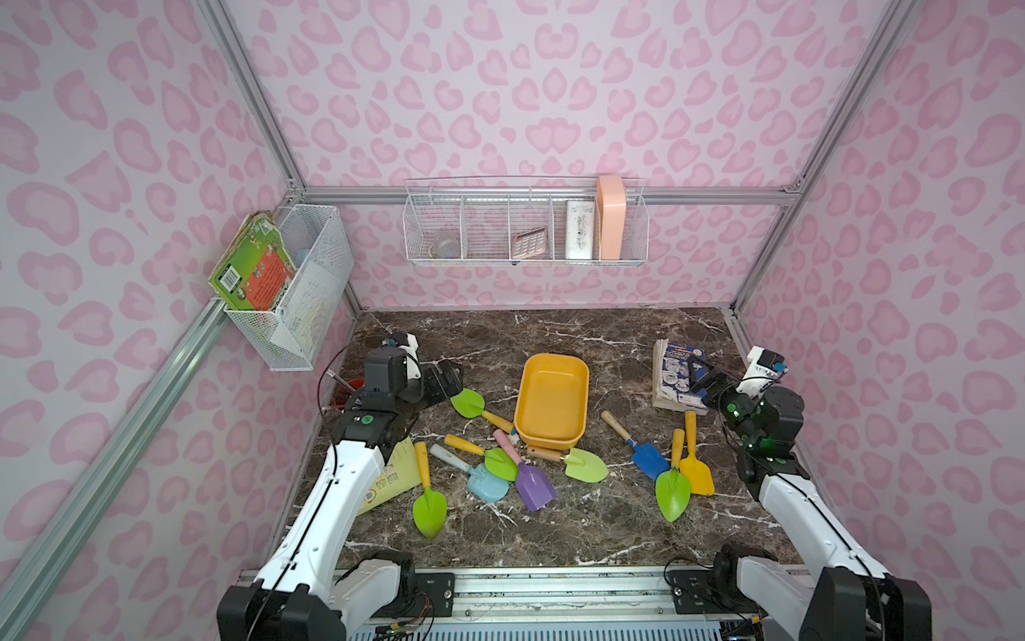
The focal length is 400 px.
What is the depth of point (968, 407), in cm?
63.5
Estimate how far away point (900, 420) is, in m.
0.754
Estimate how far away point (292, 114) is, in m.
0.847
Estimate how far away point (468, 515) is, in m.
0.848
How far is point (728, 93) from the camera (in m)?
0.830
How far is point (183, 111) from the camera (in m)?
0.671
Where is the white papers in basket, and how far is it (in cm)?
(312, 290), 87.4 cm
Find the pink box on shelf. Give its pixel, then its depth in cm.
(610, 193), 83.3 cm
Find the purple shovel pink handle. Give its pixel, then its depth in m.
(536, 489), 0.868 m
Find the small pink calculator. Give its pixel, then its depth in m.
(533, 242), 0.963 m
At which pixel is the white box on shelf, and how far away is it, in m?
(580, 215), 0.935 m
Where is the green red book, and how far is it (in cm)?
(254, 271), 73.3 cm
